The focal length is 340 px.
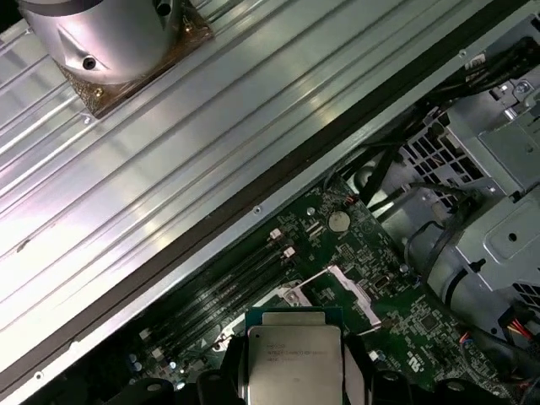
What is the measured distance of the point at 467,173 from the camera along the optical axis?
0.258m

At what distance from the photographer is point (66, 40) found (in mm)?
308

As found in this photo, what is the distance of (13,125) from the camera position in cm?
37.2

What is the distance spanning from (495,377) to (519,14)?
28.8 centimetres

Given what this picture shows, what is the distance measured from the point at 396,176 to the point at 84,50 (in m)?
0.331

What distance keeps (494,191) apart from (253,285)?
0.210 meters

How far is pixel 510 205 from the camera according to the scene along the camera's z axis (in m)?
0.232

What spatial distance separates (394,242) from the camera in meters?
0.313

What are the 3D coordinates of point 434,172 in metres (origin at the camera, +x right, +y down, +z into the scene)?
(0.149, -0.031, 0.299)

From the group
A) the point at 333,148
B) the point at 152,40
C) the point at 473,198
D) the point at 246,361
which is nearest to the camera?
the point at 246,361

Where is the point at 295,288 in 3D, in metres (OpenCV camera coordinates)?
(0.024, 0.072, 0.301)

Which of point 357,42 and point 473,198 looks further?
point 357,42

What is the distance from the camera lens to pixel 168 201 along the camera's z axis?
1.172 ft

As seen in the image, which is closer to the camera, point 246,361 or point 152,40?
point 246,361

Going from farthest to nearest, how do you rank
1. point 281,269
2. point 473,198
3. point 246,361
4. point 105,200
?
point 105,200
point 281,269
point 473,198
point 246,361

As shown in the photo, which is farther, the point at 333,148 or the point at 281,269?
the point at 281,269

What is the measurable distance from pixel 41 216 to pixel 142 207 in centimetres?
11.2

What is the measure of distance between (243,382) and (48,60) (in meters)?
0.416

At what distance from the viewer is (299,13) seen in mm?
373

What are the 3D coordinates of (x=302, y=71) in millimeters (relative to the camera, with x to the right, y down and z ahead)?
(37, -149, 366)

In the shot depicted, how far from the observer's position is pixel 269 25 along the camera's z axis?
1.222ft

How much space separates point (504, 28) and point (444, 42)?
3.6cm

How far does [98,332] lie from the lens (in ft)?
0.550
